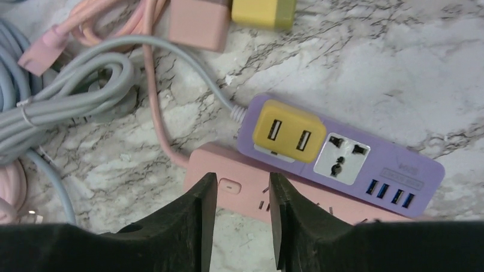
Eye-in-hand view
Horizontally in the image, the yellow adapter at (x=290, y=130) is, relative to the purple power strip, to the left.
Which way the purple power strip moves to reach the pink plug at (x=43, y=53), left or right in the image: left.
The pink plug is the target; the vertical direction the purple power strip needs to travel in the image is up.
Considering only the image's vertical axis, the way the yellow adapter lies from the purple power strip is up.
